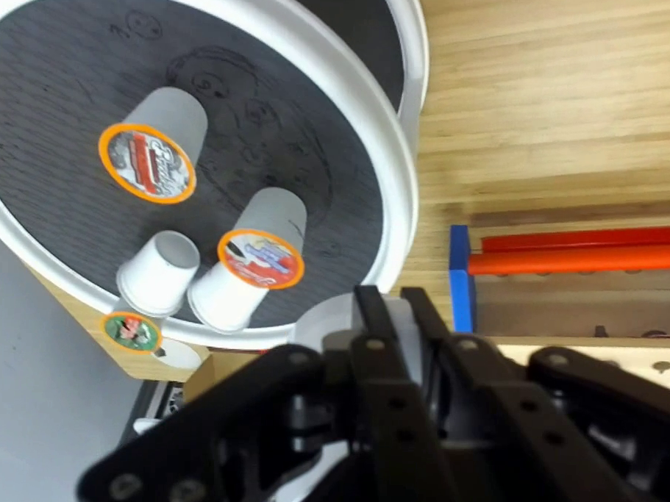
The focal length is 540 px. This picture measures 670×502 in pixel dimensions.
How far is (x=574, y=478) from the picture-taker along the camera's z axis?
0.262 ft

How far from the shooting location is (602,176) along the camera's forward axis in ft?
1.657

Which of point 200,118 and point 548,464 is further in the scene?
point 200,118

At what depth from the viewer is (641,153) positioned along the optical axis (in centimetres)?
48.2

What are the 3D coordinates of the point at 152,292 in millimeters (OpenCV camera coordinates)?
(-124, 28, 357)

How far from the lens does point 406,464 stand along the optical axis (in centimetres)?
8.2

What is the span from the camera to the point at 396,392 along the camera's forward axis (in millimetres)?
102

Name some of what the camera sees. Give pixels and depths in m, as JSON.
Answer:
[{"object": "white mug", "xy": [323, 319], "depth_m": 0.211}, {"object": "round stand", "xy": [393, 159], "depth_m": 0.291}]

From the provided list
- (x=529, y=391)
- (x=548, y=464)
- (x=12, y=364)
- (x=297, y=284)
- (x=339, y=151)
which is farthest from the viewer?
(x=12, y=364)

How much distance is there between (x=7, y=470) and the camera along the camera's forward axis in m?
1.323

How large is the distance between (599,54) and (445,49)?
11.3 centimetres

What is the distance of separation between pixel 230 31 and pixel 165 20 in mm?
33

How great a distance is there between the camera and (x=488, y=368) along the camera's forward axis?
12.0 cm

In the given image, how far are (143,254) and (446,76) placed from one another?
0.931ft

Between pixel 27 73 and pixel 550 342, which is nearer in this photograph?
pixel 27 73

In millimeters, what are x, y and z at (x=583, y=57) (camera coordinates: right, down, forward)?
(188, -148, 429)

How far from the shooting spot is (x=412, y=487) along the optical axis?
0.076 m

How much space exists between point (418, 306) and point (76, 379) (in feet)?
5.419
